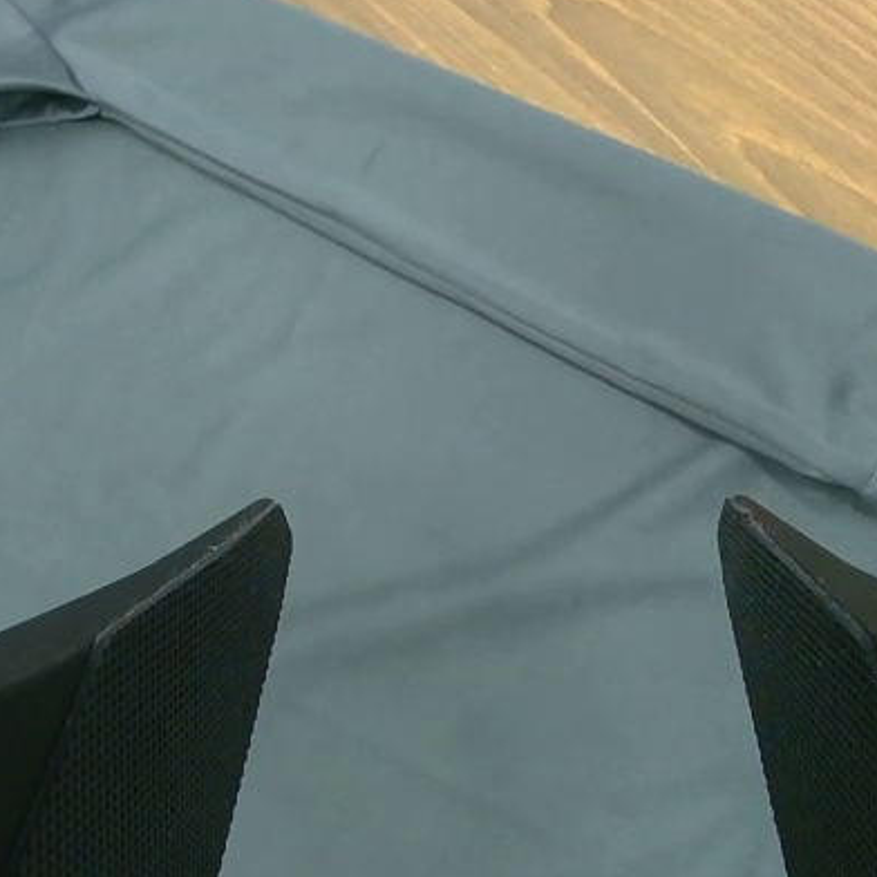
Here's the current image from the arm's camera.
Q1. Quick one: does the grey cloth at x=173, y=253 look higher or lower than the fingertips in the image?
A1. In the image, the grey cloth at x=173, y=253 appears higher than the fingertips.

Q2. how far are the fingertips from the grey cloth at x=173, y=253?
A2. From the fingertips, the distance to the grey cloth comes to 25.9cm.

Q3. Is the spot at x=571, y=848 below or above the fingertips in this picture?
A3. The spot at x=571, y=848 appears below the fingertips in the picture.

